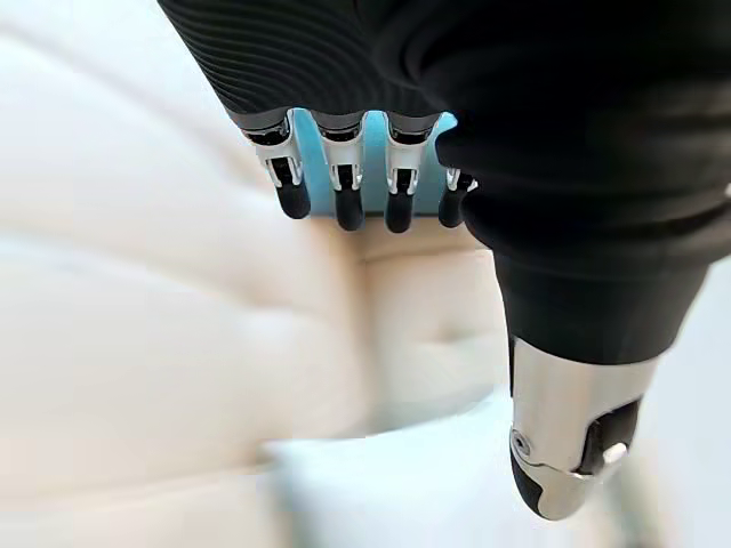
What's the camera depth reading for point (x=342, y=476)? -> Point (x=342, y=476) lies at roughly 38.3 cm from the camera.
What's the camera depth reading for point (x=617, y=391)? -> Point (x=617, y=391) lies at roughly 6.7 cm from the camera.
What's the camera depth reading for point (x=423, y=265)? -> Point (x=423, y=265) lies at roughly 81.4 cm from the camera.
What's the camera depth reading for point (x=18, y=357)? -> Point (x=18, y=357) lies at roughly 22.6 cm from the camera.
